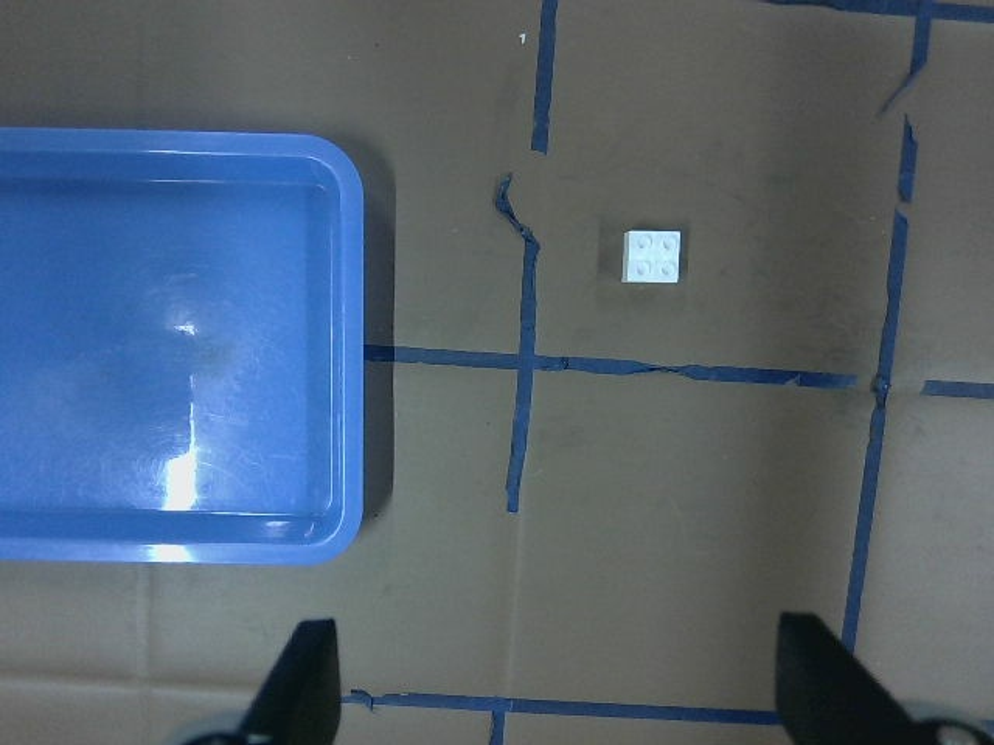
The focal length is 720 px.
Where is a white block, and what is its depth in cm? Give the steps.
Location: (649, 263)
Endpoints: (623, 257), (679, 257)
Size in pixels = 679 - 623 = 56 px
Real size ≈ 3.5 cm
Depth = focal length × real size / size in pixels = 720 × 3.5 / 56 = 45.0 cm
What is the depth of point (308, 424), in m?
0.475
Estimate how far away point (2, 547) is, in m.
0.451
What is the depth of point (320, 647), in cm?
13.2
